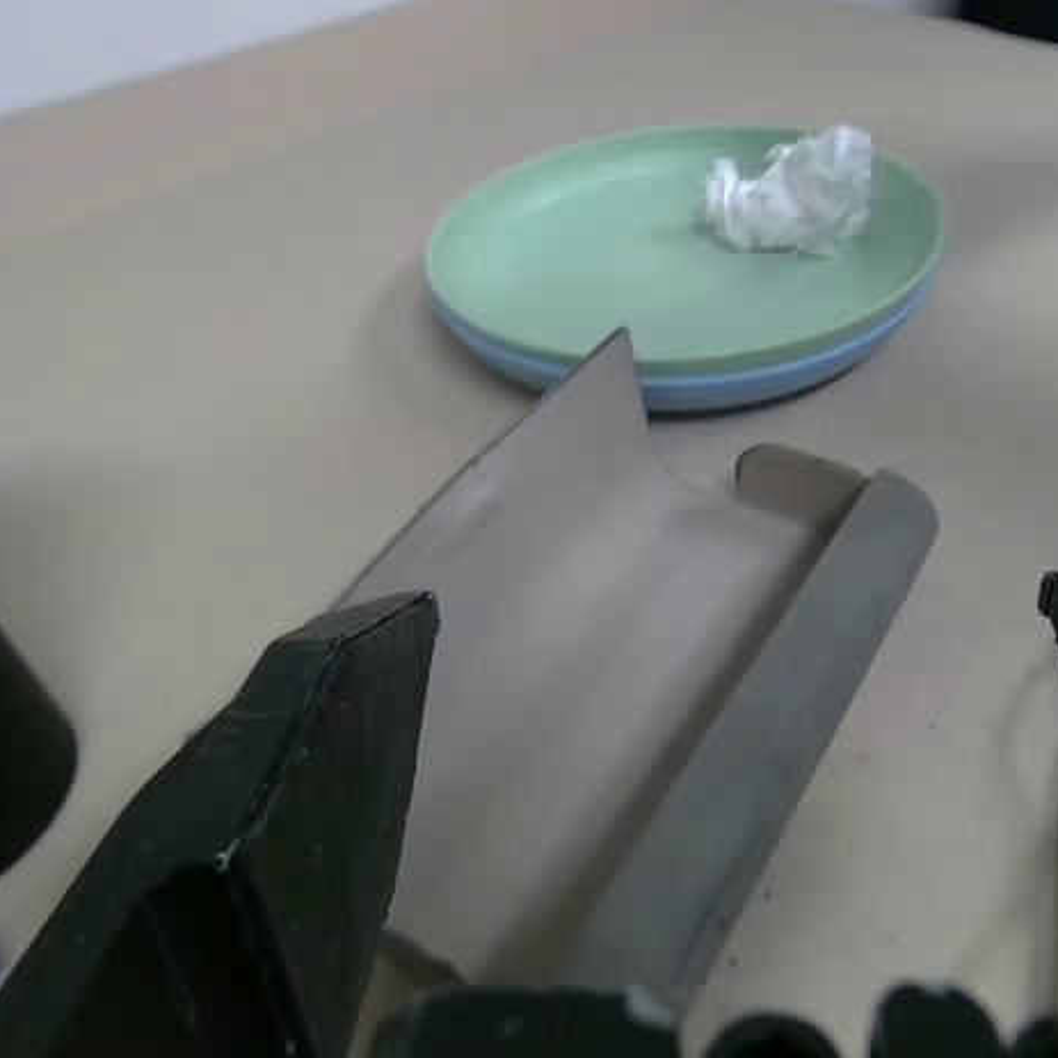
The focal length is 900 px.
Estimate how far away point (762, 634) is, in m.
0.214
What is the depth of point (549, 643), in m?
0.208
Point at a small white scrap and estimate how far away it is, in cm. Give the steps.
Position in the image: (805, 202)
Edge pixels: (704, 183), (869, 192)
Size in the image = sqrt((869 - 704)^2 + (192 - 183)^2) = 165 px
Physical size ≈ 6.9 cm
Distance = focal length * physical size / size in the image = 900 * 6.9 / 165 = 37.6 cm
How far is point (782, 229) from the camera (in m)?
0.353
